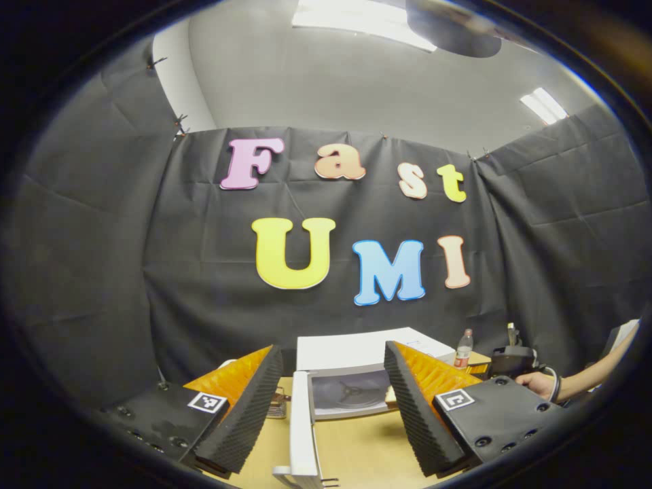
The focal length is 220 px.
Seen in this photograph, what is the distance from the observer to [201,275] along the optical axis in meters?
0.759

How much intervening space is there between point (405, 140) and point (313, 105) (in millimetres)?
1317

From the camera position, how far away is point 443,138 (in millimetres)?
2032

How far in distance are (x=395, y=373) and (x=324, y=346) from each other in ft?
1.855

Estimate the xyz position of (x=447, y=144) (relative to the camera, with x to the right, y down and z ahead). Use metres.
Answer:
(1.474, -1.410, 2.094)

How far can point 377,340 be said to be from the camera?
62.9 cm

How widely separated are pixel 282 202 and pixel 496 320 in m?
1.377

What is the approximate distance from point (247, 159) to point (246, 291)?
713mm

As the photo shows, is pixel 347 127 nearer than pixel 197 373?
No

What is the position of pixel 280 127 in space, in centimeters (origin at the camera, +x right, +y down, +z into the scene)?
(-25.8, -75.4, 104.6)

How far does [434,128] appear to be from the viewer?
1.913 metres

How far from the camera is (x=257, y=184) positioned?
3.095 feet

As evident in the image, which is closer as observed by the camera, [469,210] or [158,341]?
[158,341]

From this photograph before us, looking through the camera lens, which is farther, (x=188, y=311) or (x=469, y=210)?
(x=469, y=210)

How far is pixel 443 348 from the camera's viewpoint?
19.20 inches

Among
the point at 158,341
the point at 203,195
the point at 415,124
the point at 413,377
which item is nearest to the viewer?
the point at 413,377

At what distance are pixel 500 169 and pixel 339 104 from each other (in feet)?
5.622

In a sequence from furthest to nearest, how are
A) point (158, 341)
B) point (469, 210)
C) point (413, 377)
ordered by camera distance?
point (469, 210) → point (158, 341) → point (413, 377)

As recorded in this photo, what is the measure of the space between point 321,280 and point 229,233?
0.445 meters

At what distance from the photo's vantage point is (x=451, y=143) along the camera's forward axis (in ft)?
6.766

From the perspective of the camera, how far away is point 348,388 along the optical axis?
63.8 cm

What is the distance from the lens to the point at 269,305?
803 mm

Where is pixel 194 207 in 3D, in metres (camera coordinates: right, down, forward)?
(-0.584, -0.190, 0.826)
